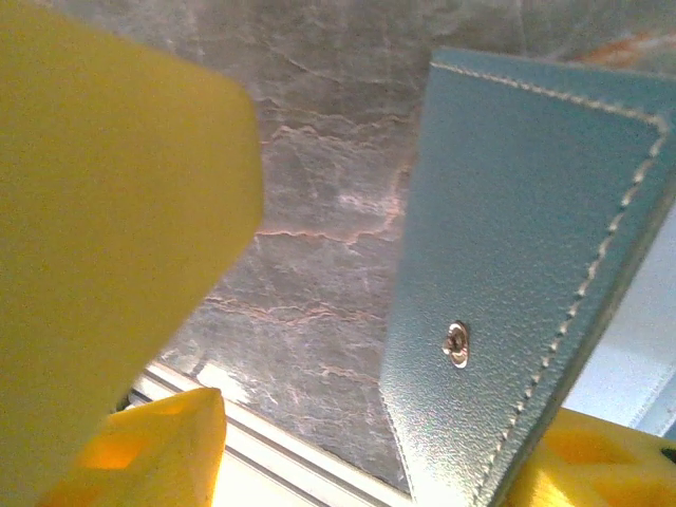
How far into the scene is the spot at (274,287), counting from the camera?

16.8 cm.

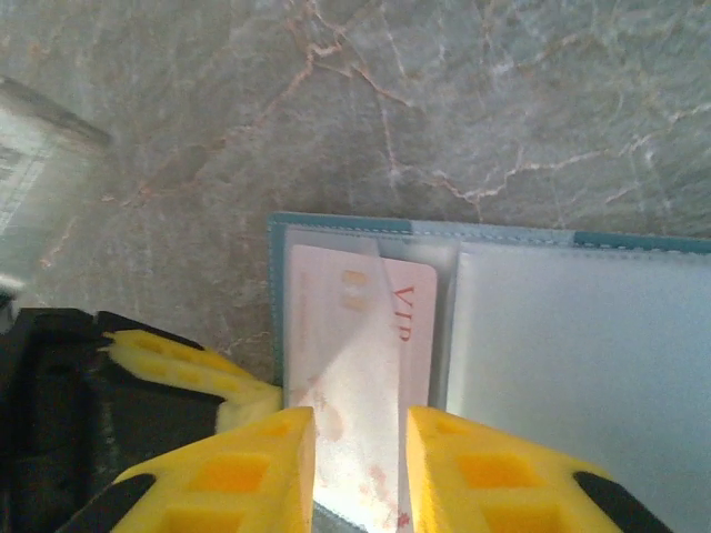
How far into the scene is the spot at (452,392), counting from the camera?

12.3 cm.

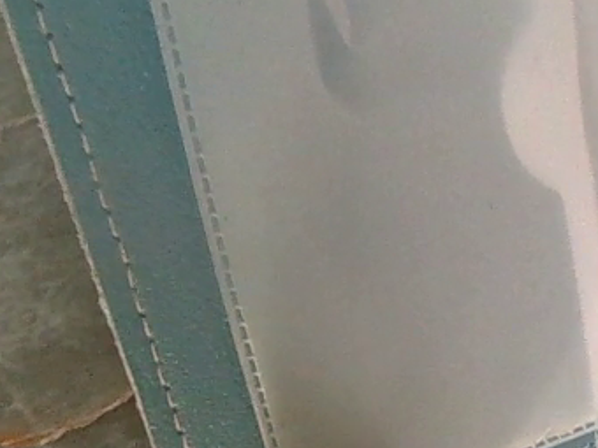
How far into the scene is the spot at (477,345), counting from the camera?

8.9 cm.

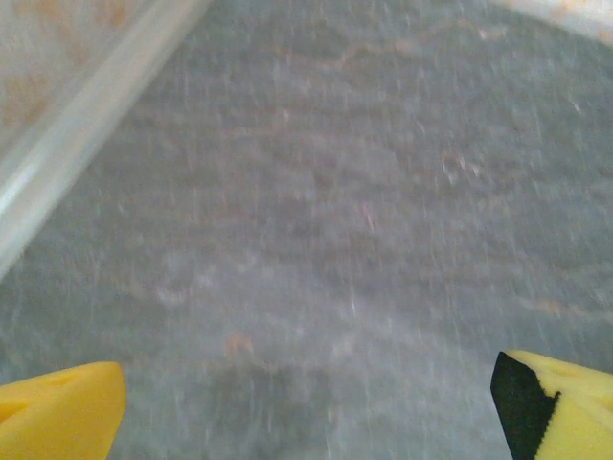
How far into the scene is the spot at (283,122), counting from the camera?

33.1 cm.

